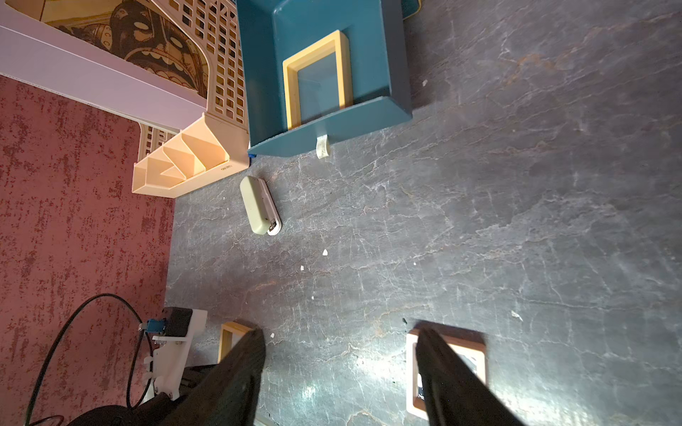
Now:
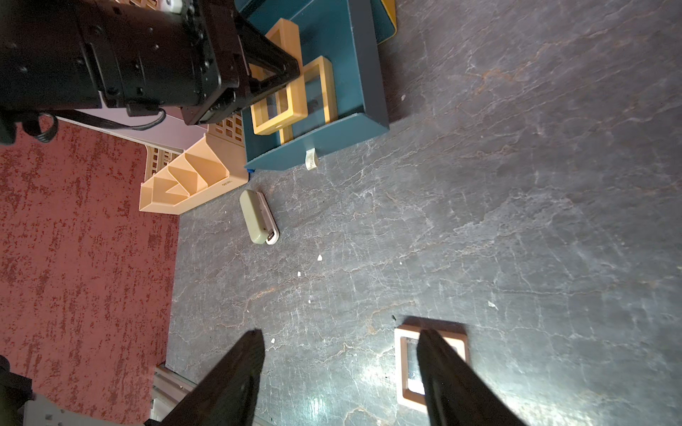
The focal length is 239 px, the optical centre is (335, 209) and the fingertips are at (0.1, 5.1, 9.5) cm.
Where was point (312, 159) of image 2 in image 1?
[324, 146]
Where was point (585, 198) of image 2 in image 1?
[632, 205]
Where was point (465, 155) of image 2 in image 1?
[493, 150]
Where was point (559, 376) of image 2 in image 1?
[588, 396]
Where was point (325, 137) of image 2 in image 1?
[339, 123]
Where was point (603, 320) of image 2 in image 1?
[644, 340]
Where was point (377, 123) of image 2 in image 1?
[401, 108]
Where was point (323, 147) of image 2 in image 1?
[337, 134]
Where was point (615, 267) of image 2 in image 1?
[662, 284]
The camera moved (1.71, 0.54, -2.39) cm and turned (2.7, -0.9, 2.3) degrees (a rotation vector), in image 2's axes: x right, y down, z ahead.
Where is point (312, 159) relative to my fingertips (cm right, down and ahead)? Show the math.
Match in image 1: (324, 146)
Lens distortion: small
With the camera's turn undone = (324, 146) rotated by (-2.7, 0.9, -2.3) degrees = (326, 158)
Parallax in x = 326 - 312 = 14 px
Pixels from centre = 326 - 335 = -9 px
Depth = (focal length * move right - pixels from centre * move ahead) / parallax = (239 * 1.71 - (-9) * (-2.39)) / 14 = (408.69 - 21.51) / 14 = 387.18 / 14 = 27.7 cm
Right of the camera: about -2.7 cm
Down from the camera: about -5.4 cm
Offset = (right, down, depth) - fingertips = (-2.7, -5.4, 27.7) - (0.1, 5.1, 9.5) = (-2.8, -10.5, 18.2) cm
Would the fingertips close on that exact spot? no
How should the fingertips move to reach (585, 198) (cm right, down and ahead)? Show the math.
Match in image 1: (632, 205)
Lens distortion: small
With the camera's turn undone = (632, 205) rotated by (-2.7, 0.9, -2.3) degrees = (641, 204)
Parallax in x = 641 - 585 = 56 px
Pixels from centre = 641 - 335 = 306 px
Depth = (focal length * move right - pixels from centre * move ahead) / parallax = (239 * 1.71 - 306 * (-2.39)) / 56 = (408.69 - (-731.34)) / 56 = 1140.03 / 56 = 20.4 cm
Right of the camera: about 21.5 cm
Down from the camera: about -0.8 cm
Offset = (right, down, depth) - fingertips = (21.5, -0.8, 20.4) - (0.1, 5.1, 9.5) = (21.4, -5.9, 10.9) cm
Would the fingertips close on that exact spot? no
